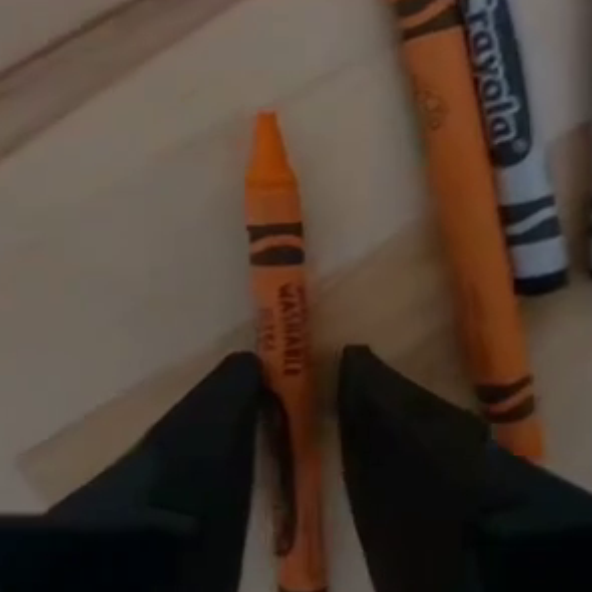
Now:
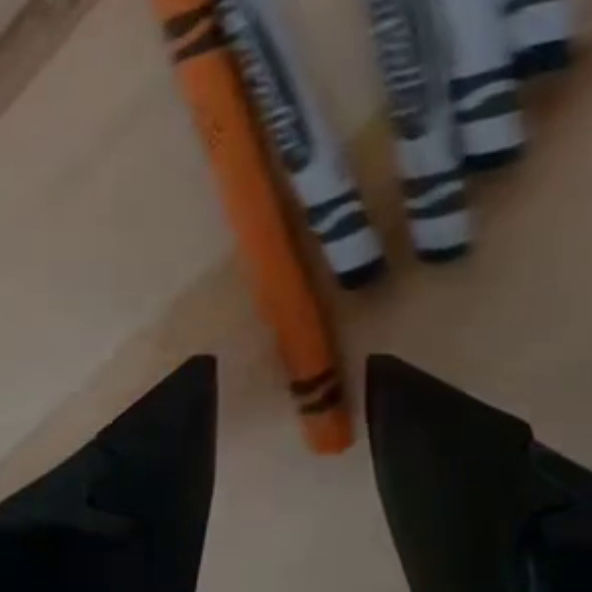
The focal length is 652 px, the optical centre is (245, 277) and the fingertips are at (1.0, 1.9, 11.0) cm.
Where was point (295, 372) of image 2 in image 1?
[485, 375]
